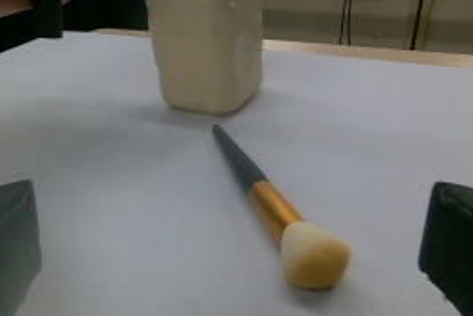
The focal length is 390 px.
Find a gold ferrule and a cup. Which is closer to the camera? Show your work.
Gold ferrule: pixel (277, 213), depth ≈ 21.5 cm
Cup: pixel (204, 15), depth ≈ 29.9 cm
Compare the depths: 21.5 < 29.9
Closer to the camera: gold ferrule
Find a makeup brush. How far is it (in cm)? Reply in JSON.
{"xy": [313, 251], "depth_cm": 17.7}
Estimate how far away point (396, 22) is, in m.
1.34
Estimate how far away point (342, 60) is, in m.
0.43
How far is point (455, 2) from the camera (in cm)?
123.5
